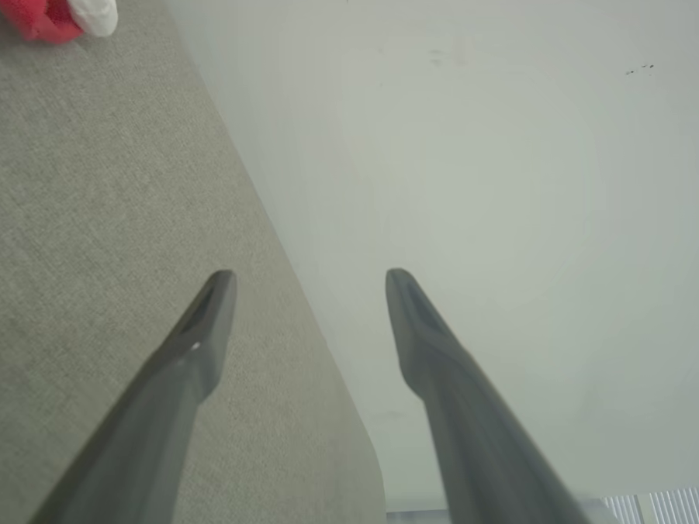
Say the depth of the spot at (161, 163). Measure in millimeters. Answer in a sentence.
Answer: Looking through the camera, the spot at (161, 163) is about 252 millimeters away.
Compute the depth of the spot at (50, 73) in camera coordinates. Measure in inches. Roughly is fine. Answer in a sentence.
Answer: From the viewpoint of this photo, the spot at (50, 73) is 7 inches away.
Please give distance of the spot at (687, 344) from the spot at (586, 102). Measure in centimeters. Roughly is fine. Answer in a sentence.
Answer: In the real scene, the spot at (687, 344) and the spot at (586, 102) are separated by 60 centimeters, point to point.
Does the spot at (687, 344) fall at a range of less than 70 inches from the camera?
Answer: yes
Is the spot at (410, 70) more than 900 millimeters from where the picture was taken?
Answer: no
